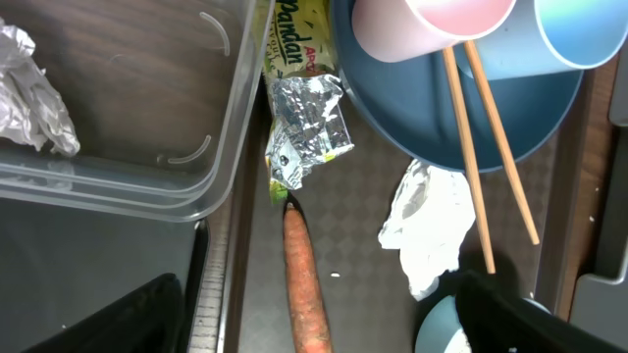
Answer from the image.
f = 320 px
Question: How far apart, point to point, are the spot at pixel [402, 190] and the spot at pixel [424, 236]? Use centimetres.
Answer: 4.0

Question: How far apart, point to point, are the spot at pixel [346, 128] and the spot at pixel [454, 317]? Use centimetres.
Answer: 16.3

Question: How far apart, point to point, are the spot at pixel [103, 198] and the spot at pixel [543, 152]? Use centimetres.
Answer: 34.1

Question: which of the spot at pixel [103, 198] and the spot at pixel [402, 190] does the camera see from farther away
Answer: spot at pixel [402, 190]

